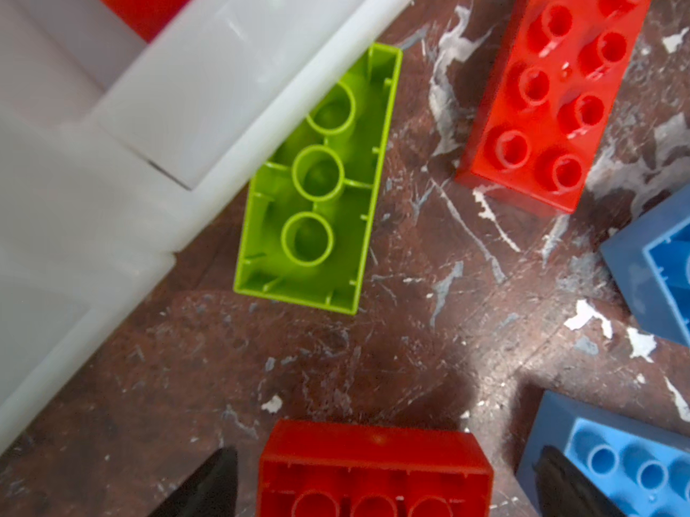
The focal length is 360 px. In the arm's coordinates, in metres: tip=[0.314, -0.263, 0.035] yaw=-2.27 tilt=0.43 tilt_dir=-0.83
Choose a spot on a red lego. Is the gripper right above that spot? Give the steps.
Red lego: pixel (373, 500)
Where the gripper would land: (382, 457)
Error right in the picture ≈ -0.003 m
Error up in the picture ≈ -0.013 m
Picture right, in the arm's axes = (cos(yaw), sin(yaw)) = (cos(-2.27), sin(-2.27)) = (-0.644, -0.765)
Picture up, in the arm's axes = (-sin(yaw), cos(yaw)) = (0.765, -0.644)
Move = error right × picture right + error up × picture up = -0.003 × (-0.644, -0.765) + (-0.013) × (0.765, -0.644) = (-0.008, 0.011) m
Target = tip + move = (0.314, -0.263) + (-0.008, 0.011) = (0.306, -0.252) m
Length of the move = √((-0.008)² + 0.011²) = 0.014 m
Lined up (within 0.02 m)? 0.014 < 0.02, so yes
